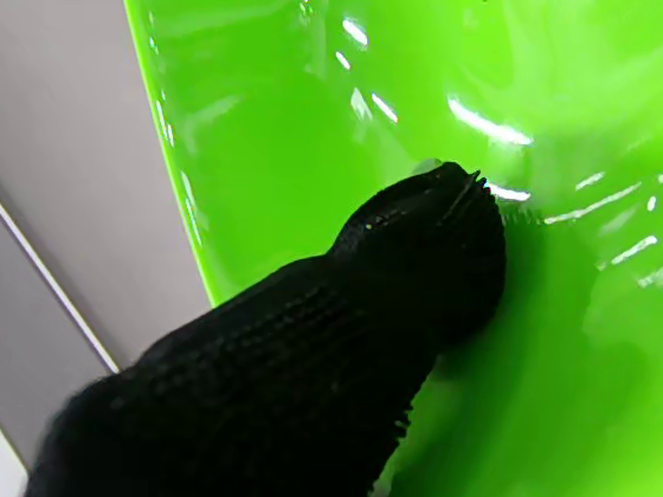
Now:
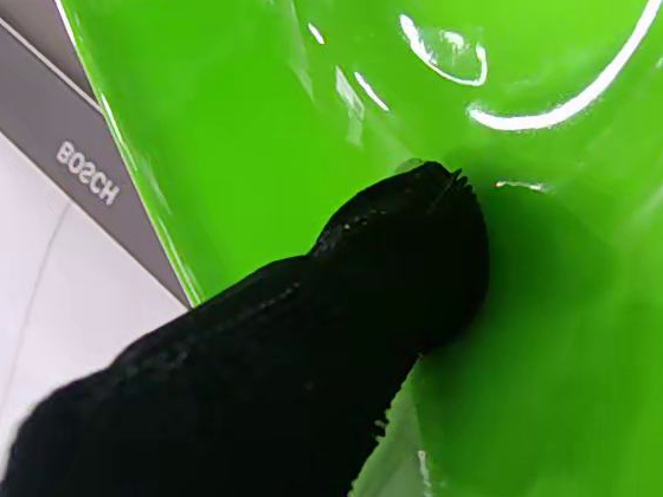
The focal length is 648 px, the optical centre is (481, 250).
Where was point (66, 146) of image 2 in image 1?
out of view
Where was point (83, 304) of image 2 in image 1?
out of view
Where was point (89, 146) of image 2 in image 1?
out of view
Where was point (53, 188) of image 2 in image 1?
out of view
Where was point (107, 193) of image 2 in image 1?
out of view
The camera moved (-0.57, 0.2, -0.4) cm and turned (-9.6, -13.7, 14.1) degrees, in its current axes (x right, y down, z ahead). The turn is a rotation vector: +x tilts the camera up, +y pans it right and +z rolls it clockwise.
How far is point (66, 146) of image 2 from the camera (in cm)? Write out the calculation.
Match in image 1: out of view, so can't triangulate
Depth ≈ 36.3 cm
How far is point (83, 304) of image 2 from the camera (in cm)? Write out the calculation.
Match in image 1: out of view, so can't triangulate
Depth ≈ 36.1 cm
